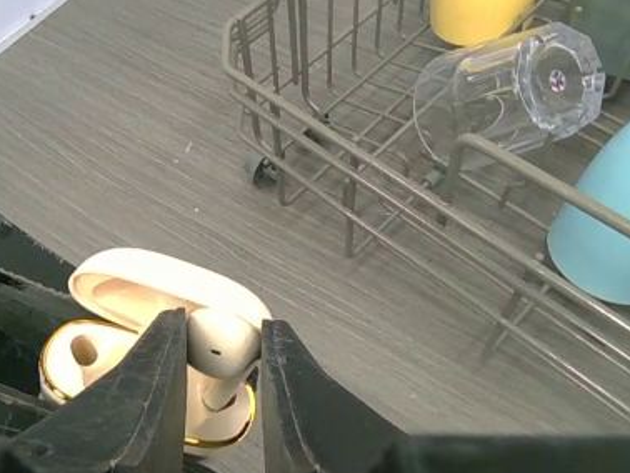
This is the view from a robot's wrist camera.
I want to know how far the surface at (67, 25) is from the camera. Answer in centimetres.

63.6 cm

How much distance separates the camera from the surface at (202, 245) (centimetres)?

49.2 cm

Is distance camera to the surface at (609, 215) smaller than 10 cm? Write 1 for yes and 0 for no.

0

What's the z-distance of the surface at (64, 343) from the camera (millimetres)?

151 mm

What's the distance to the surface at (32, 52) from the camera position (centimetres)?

61.5 cm

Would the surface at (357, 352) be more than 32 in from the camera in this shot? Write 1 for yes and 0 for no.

0

